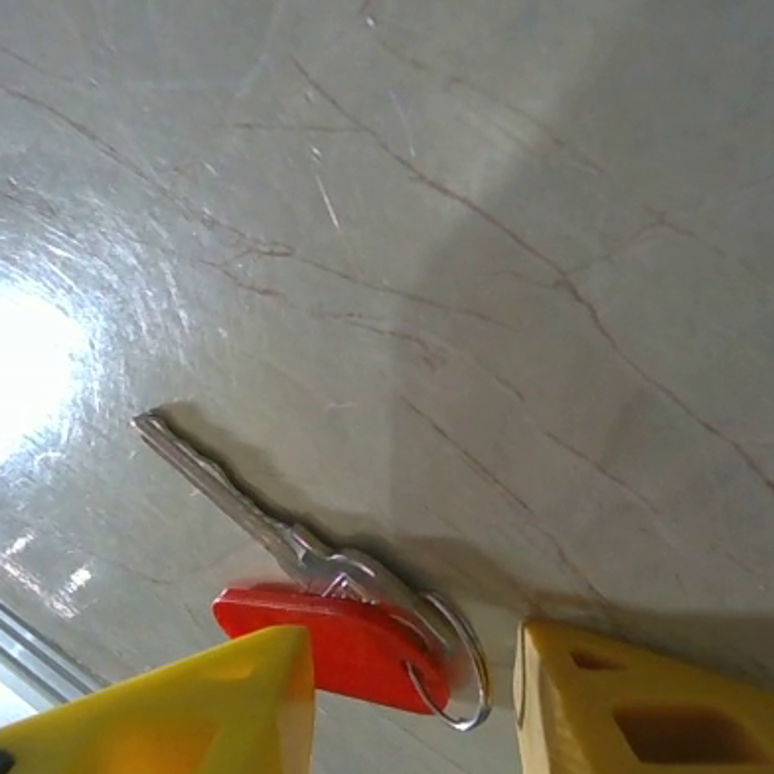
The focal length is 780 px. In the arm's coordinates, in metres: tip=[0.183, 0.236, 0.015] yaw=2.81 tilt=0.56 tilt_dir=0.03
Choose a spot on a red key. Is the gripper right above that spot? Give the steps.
Red key: pixel (366, 650)
Spot straight below the gripper: (436, 629)
Error right in the image ≈ -0.010 m
Error up in the image ≈ -0.010 m
Image right, in the arm's axes = (cos(yaw), sin(yaw)) = (cos(2.81), sin(2.81)) = (-0.946, 0.326)
Image up, in the arm's axes = (-sin(yaw), cos(yaw)) = (-0.326, -0.946)
Move = error right × image right + error up × image up = -0.010 × (-0.946, 0.326) + (-0.010) × (-0.326, -0.946) = (0.013, 0.006) m
Goal = tip + move = (0.183, 0.236) + (0.013, 0.006) = (0.196, 0.242) m
Distance to move = √(0.013² + 0.006²) = 0.014 m
Lined up (within 0.02 m)? 0.014 < 0.02, so yes
